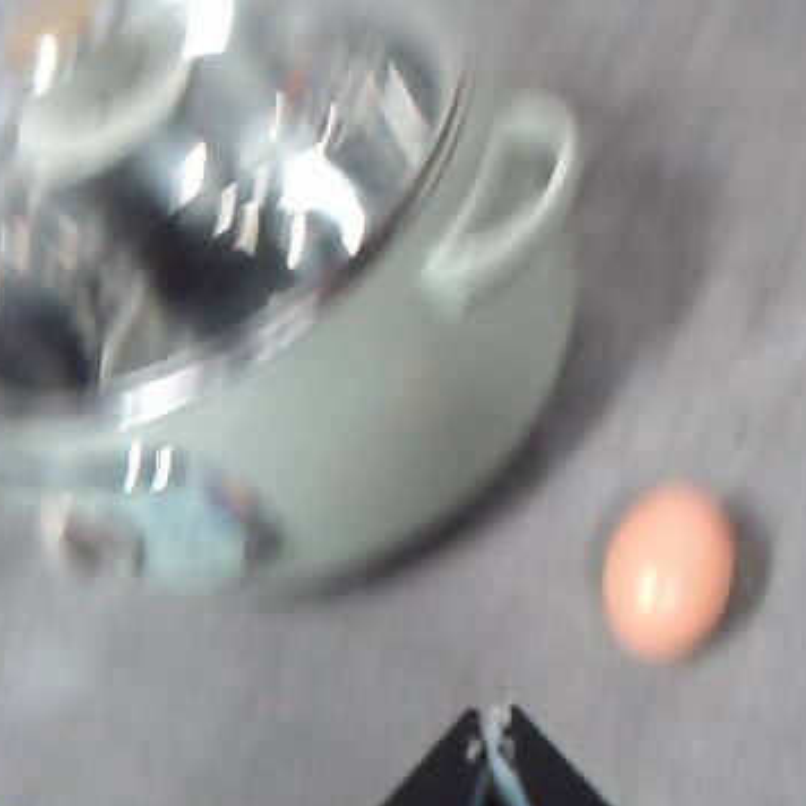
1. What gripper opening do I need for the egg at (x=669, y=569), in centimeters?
4.5 cm
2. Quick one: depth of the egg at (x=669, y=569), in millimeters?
332 mm
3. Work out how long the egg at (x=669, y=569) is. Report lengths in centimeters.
6.3 cm
